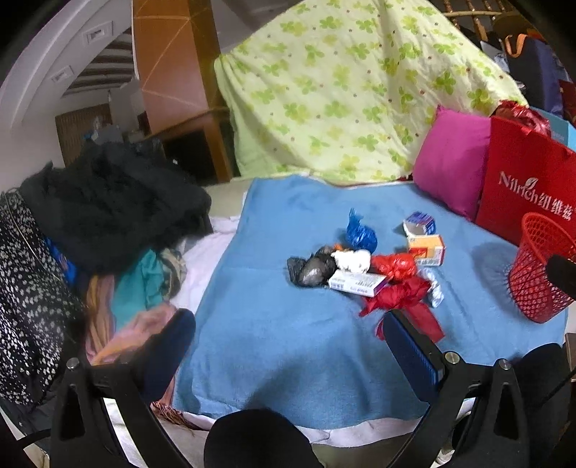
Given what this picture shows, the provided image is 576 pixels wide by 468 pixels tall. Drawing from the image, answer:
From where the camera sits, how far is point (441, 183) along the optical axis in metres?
0.573

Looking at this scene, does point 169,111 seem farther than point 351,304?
Yes

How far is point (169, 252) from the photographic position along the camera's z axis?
58.1 cm

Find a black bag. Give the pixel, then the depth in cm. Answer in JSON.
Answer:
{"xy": [311, 268], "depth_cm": 41.3}

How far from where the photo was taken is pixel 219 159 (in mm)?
990

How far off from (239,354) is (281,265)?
22.8 centimetres

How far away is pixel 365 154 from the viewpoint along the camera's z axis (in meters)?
0.938

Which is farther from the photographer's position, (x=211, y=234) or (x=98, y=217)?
(x=211, y=234)

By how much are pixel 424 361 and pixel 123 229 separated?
65.4 cm

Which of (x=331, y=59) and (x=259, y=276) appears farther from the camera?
(x=331, y=59)

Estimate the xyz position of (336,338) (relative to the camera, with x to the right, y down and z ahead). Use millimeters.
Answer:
(79, 149, 328)

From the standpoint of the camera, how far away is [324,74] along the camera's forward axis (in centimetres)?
85.2

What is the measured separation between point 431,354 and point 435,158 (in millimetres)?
780

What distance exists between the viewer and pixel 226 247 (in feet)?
2.035

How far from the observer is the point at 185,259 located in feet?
2.052

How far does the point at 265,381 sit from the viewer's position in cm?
29.5

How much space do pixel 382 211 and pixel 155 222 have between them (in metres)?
0.670

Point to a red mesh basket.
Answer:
(540, 266)

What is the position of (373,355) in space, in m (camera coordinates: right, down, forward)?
(0.130, 0.165, 0.287)
